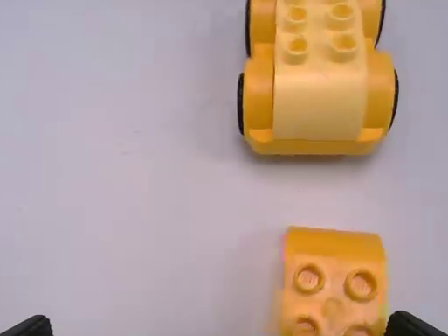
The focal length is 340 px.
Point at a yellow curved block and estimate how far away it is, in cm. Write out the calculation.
Pixel: (318, 89)
Opposite edges: (244, 75), (395, 75)
Apparent size = 395 − 244 = 151 px
Actual size ≈ 5.4 cm
Distance = focal length × actual size / apparent size = 340 × 5.4 / 151 = 12.2 cm
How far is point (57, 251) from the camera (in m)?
0.150
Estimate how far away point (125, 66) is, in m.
0.191
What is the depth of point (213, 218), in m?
0.146
